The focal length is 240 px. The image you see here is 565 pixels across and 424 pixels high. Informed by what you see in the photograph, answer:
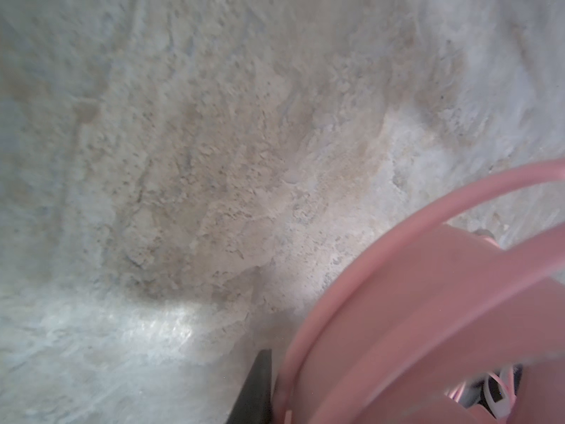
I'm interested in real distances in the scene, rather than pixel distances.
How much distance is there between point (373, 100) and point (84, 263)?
12.6 cm

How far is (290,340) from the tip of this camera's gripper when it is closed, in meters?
0.04

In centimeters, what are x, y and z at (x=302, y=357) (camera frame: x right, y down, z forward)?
(0.7, 4.5, 7.6)

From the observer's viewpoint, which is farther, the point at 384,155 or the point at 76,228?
the point at 384,155

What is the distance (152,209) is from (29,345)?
58 mm

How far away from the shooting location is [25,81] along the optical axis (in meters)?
0.06

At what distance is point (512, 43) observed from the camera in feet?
0.44

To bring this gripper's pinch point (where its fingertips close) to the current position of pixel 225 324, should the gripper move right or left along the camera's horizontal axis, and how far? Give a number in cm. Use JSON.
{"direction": "left", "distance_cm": 2.6}

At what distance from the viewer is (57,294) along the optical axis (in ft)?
0.25

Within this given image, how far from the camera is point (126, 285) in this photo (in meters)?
0.09

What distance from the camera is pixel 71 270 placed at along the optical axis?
77mm

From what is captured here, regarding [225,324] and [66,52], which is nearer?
[66,52]

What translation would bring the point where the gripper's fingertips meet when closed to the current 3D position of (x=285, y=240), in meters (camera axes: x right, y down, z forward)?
(0.001, -0.044, 0.017)

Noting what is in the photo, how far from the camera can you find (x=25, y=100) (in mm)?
64

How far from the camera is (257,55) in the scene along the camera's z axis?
8.3 centimetres

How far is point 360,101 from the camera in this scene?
104 mm

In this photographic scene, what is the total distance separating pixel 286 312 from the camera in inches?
4.71

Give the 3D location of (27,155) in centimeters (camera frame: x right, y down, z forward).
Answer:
(-7.0, -1.4, 6.6)

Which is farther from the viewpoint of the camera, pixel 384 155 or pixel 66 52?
pixel 384 155

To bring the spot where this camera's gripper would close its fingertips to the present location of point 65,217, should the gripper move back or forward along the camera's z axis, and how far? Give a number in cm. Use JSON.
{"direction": "back", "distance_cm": 1.8}

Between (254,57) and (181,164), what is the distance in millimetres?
42

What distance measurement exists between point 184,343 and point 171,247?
0.140ft

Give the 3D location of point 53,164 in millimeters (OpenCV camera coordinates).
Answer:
(-65, -13, 69)

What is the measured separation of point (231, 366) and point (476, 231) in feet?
0.62

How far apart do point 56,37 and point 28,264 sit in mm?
60
